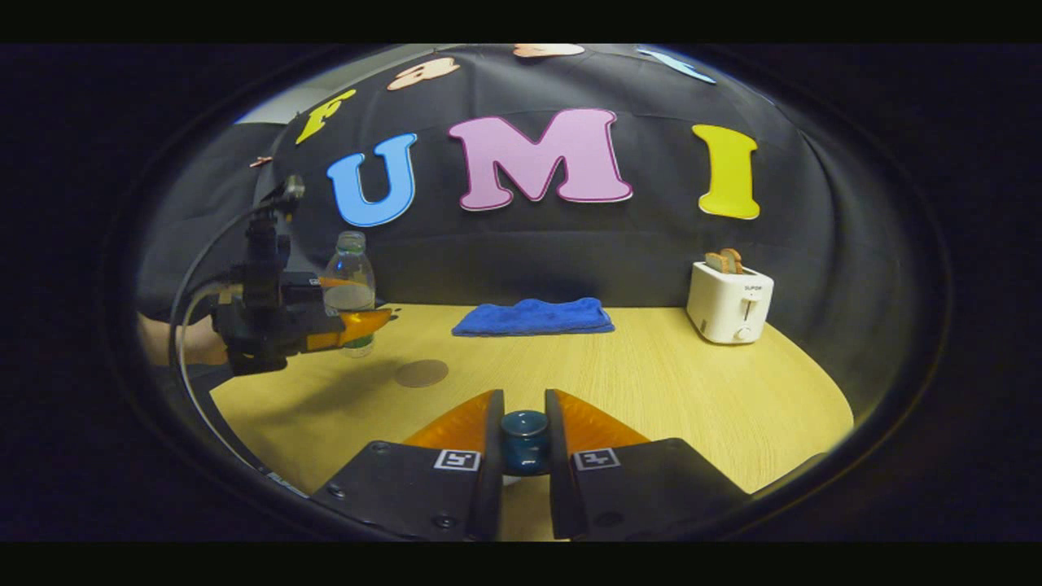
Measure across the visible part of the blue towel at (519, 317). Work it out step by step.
Physical size: about 32.9 cm
Edges: (463, 320), (606, 313)
Size in the image = sqrt((606 - 463)^2 + (320 - 313)^2) = 143 px
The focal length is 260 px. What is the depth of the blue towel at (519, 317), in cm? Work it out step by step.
Distance = focal length * physical size / size in the image = 260 * 32.9 / 143 = 59.8 cm
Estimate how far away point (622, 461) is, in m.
0.063
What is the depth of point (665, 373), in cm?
35.2
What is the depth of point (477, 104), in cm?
45.2
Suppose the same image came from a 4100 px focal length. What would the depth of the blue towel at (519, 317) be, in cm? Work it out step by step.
Distance = focal length * physical size / size in the image = 4100 * 32.9 / 143 = 943.3 cm
